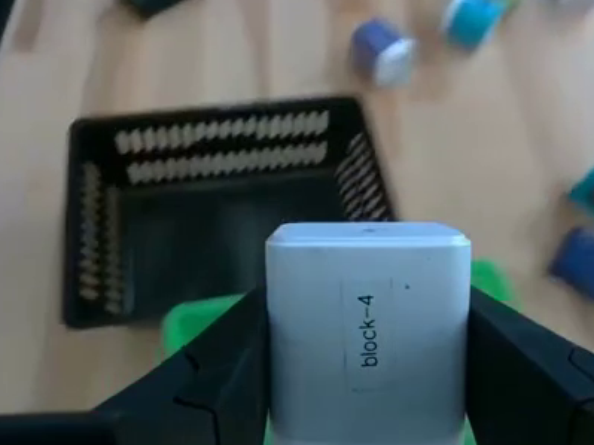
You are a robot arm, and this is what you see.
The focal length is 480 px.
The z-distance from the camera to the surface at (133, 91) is 33 centimeters.
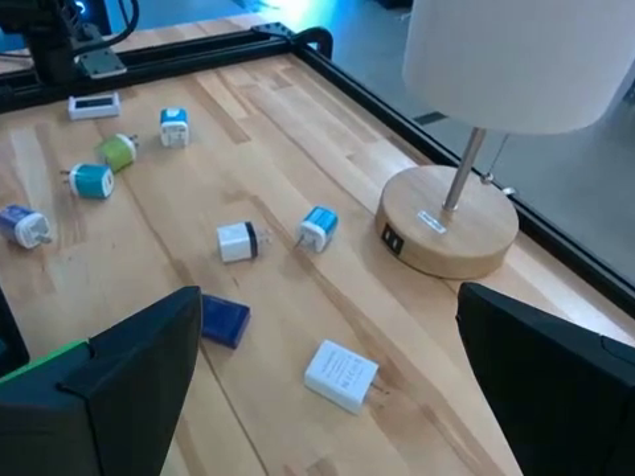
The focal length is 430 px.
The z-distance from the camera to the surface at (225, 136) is 56 centimeters.
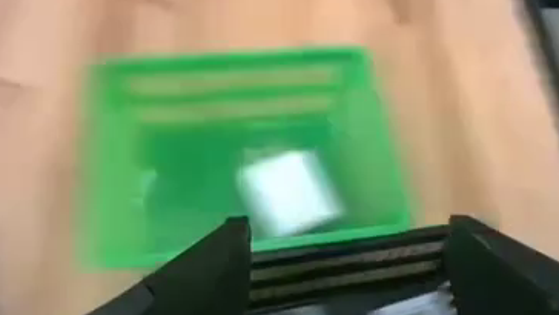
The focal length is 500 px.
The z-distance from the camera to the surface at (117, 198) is 26 centimeters.
